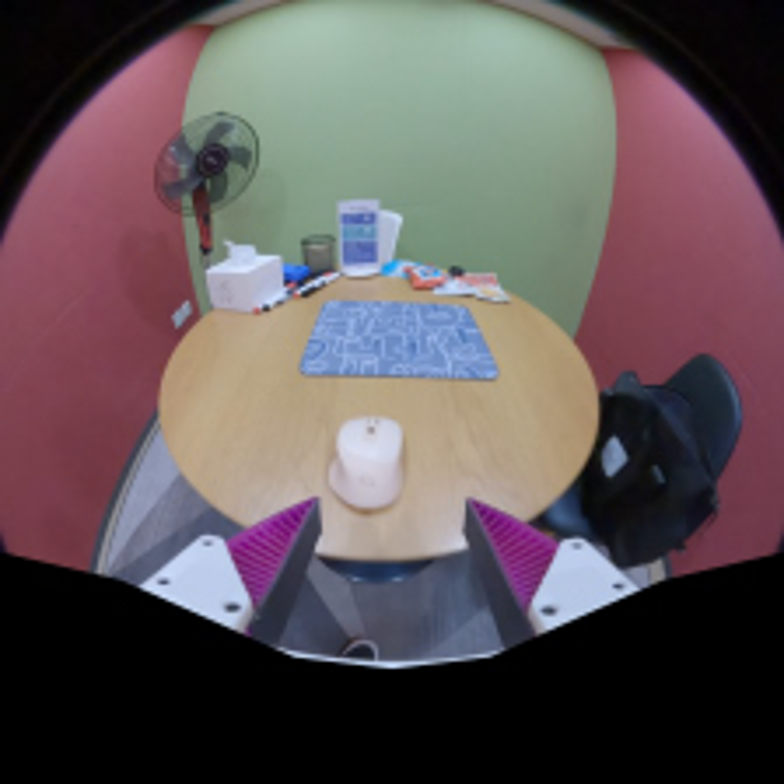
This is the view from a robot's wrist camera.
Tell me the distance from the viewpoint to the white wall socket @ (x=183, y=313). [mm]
1445
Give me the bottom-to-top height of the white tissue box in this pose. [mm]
94
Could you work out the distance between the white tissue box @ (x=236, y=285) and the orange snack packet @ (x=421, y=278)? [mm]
420
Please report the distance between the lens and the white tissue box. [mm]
549
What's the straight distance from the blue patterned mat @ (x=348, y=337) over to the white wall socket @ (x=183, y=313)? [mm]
1529
